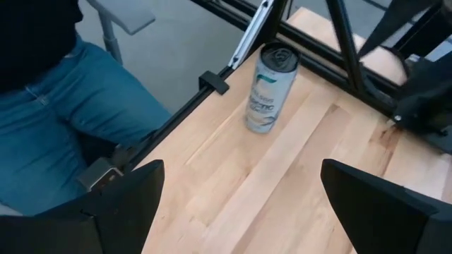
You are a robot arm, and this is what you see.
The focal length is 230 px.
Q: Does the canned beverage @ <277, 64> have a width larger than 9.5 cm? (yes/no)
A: No.
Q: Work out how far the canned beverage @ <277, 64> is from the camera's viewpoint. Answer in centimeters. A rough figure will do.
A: ~28 cm.
